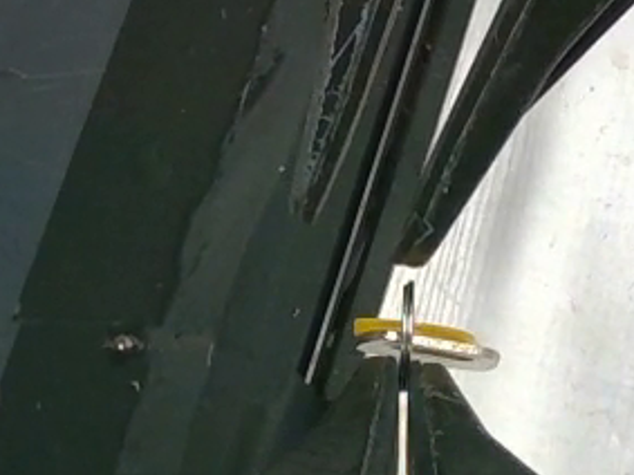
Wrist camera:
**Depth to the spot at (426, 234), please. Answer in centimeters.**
Around 13.9 cm

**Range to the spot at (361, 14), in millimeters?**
Around 126 mm

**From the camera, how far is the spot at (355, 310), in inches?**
Around 14.4 in

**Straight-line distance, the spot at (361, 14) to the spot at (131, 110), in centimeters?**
Around 30.4 cm

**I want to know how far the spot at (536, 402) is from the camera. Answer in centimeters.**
Around 33.5 cm

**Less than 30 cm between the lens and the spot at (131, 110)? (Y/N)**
N

